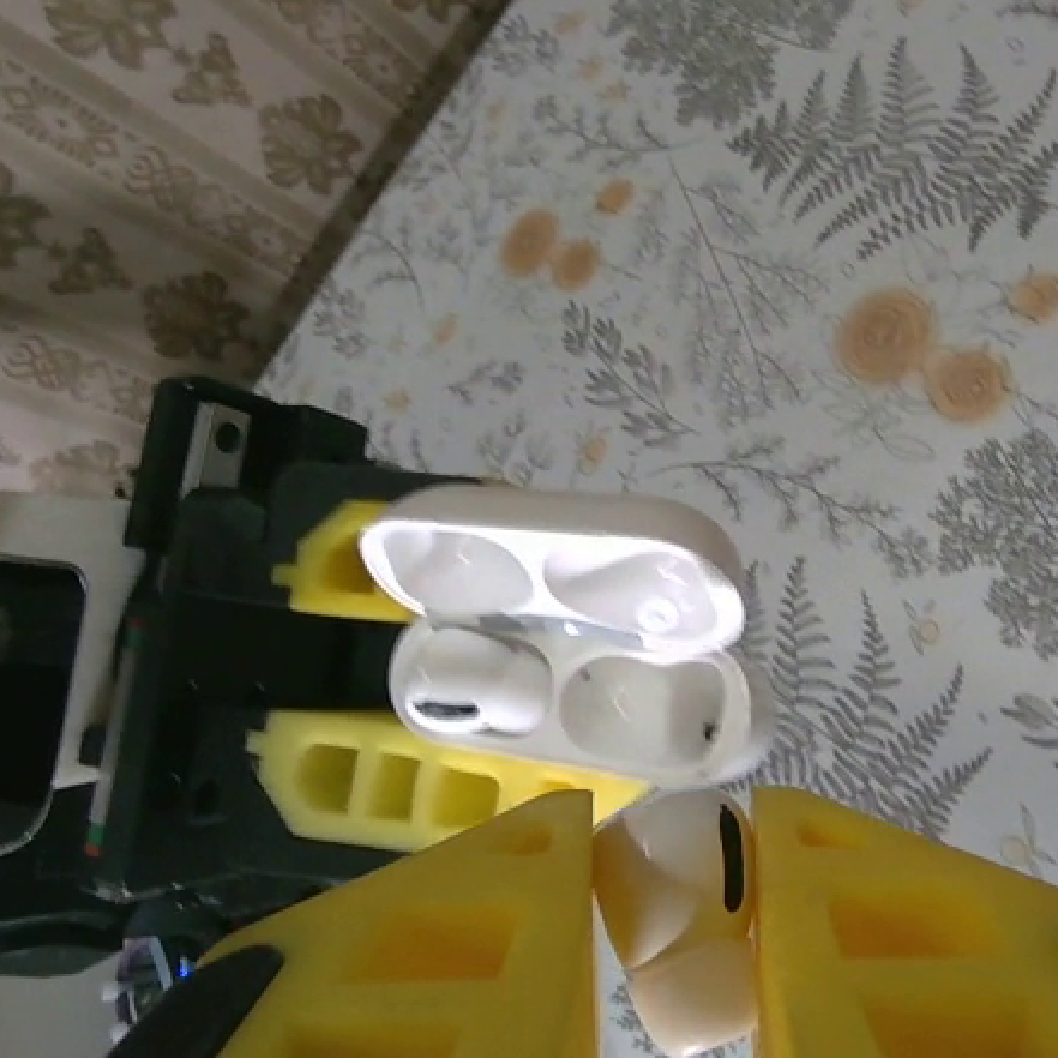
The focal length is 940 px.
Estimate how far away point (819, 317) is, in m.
0.38
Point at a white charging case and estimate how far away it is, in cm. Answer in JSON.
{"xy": [603, 584], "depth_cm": 13.3}
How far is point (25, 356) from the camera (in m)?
0.58
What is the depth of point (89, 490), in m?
0.65
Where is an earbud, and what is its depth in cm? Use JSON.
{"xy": [476, 684], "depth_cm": 13.7}
